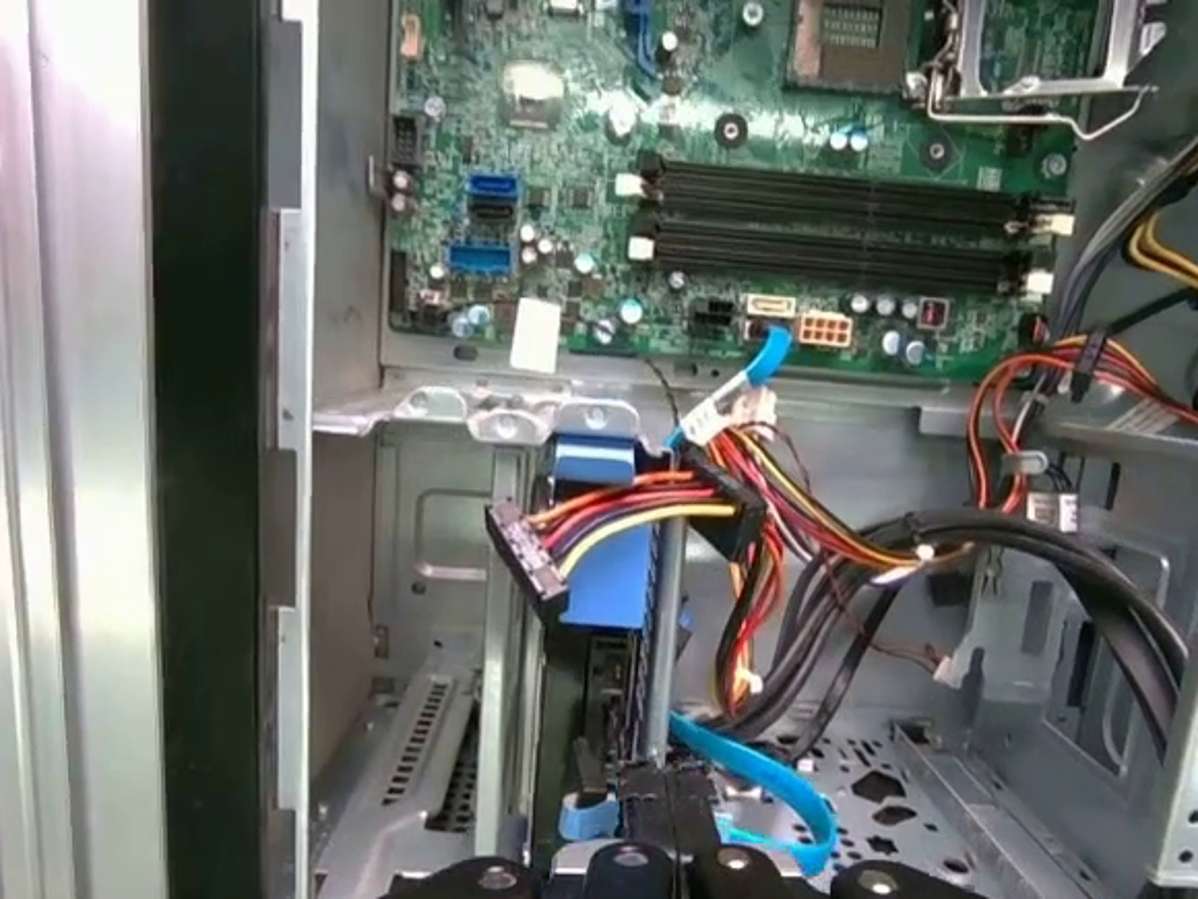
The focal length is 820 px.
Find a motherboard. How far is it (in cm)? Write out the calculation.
Pixel: (628, 176)
Edges: (387, 177), (1064, 193)
Span in pixels = √((1064 - 387)² + (193 - 177)²) = 677 px
Actual span ≈ 25.0 cm
Depth = focal length × actual span / span in pixels = 820 × 25.0 / 677 = 30.3 cm
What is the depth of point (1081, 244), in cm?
31.2
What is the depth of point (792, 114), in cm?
29.7
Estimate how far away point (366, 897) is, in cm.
19.7
